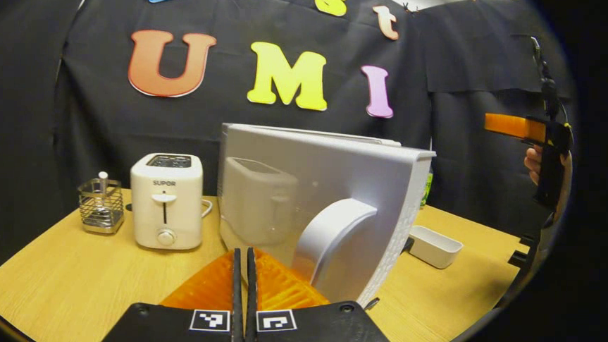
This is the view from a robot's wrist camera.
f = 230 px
Taking depth into account, the point at [252, 313] and the point at [185, 87] are 32 in apart.
Of the point at [146, 314] and the point at [381, 84], the one sitting further away is the point at [381, 84].
Along the camera's viewing axis, the point at [185, 87] is 26 in out.
Between the point at [362, 203] and the point at [252, 313], the one lying at greater depth is the point at [362, 203].
The camera is separated from the point at [264, 271] by 5 in.
The distance from the camera to the point at [97, 50] is 17 in.
Measured point to point, the point at [146, 314] and the point at [381, 84] are 49 in apart.
